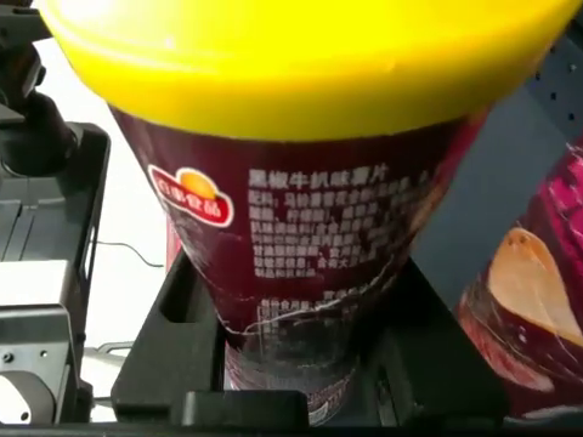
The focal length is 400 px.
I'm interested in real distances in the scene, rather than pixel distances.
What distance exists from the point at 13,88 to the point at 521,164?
45.3 cm

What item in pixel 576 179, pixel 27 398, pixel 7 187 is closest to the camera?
pixel 576 179

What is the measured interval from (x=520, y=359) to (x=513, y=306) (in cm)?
2.4

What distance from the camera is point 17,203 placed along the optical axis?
0.431 meters

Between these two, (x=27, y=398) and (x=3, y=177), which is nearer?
(x=27, y=398)

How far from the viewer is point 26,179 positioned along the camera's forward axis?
1.450 feet

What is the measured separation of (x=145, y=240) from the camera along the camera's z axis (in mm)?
1332

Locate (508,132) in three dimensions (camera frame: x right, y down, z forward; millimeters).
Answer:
(179, -71, 349)

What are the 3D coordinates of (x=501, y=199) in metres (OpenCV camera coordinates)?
(0.150, -0.014, 0.304)

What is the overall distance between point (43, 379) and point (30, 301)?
0.075 metres

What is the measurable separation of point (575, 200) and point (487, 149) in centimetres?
22.2

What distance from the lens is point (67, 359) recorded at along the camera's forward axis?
0.372 metres

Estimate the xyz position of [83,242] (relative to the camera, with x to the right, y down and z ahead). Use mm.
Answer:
(-231, 26, 418)

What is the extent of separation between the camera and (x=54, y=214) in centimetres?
42.8

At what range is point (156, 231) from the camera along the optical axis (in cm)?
135.2

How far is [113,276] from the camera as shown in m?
1.235

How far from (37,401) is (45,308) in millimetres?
84

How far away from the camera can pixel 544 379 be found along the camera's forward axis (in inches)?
6.33

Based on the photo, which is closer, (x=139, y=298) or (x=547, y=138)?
(x=547, y=138)

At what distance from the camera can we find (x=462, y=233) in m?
0.287

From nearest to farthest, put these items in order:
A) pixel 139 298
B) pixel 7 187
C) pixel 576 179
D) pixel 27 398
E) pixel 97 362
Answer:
pixel 576 179 < pixel 27 398 < pixel 7 187 < pixel 97 362 < pixel 139 298

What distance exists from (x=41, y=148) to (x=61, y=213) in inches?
3.01

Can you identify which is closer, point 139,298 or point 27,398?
point 27,398
